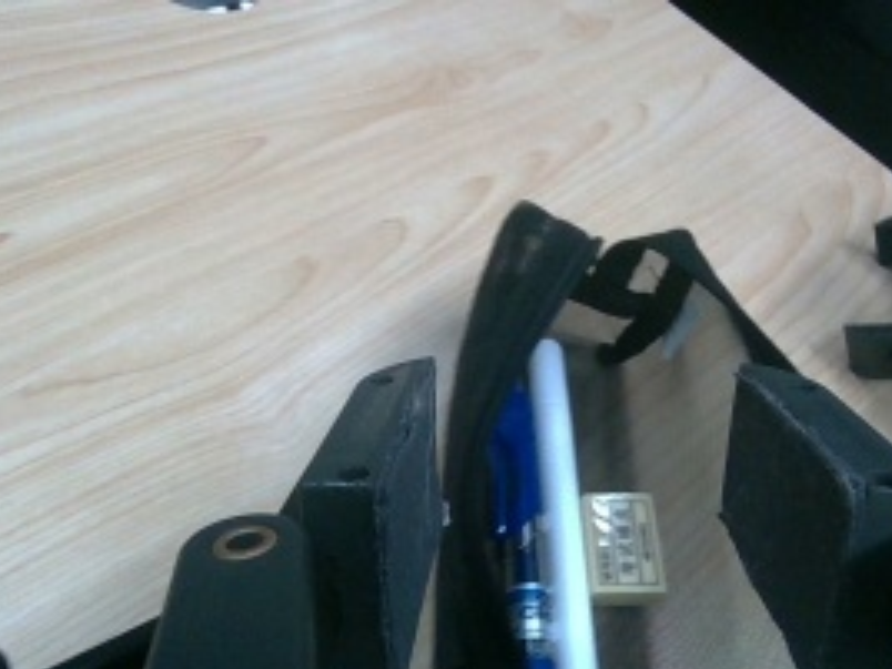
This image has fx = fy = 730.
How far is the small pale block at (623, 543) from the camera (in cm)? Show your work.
True size: about 3.3 cm
Opposite edges: (620, 495), (627, 604)
Size in the image = sqrt((627 - 620)^2 + (604 - 495)^2) = 109 px
Distance from the camera = focal length * true size / size in the image = 730 * 3.3 / 109 = 22.1 cm
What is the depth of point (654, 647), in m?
0.214
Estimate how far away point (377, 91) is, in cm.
32.1
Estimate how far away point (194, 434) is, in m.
0.212
